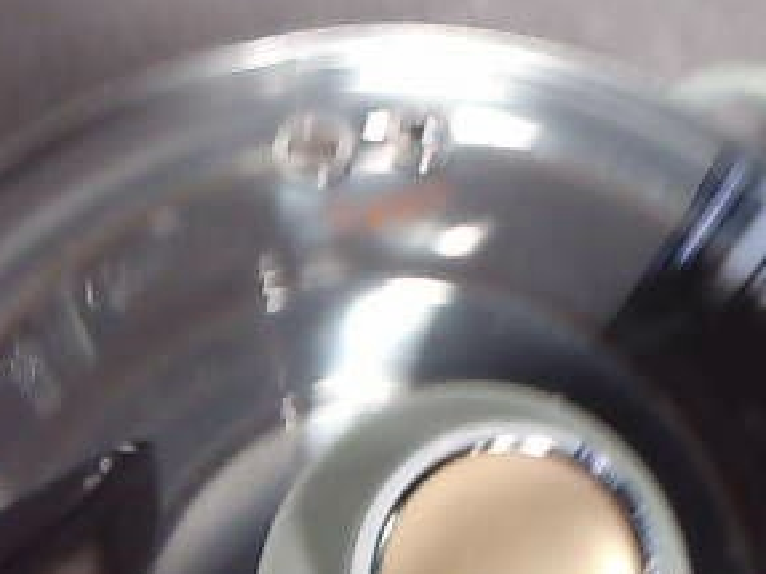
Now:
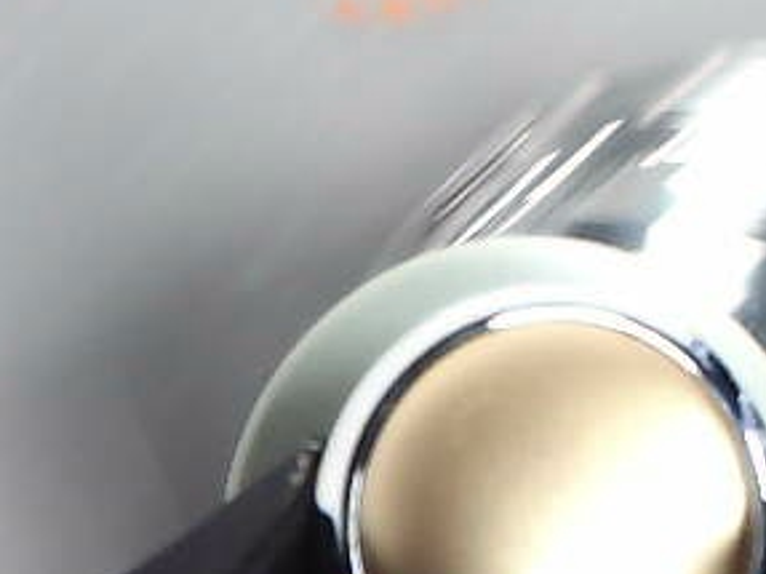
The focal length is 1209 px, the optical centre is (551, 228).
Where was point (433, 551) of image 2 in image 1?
moved
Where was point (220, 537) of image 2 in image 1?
on the gripper
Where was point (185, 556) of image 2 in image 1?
on the gripper
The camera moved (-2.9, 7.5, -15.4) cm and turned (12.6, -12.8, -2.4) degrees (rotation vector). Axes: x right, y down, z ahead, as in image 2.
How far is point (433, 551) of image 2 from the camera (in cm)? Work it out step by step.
Match in image 1: it moved, so can't triangulate
Depth by eye ≈ 10.5 cm
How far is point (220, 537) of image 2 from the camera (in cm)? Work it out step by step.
Match in image 1: it moves with the camera, so can't triangulate
Depth by eye ≈ 10.4 cm
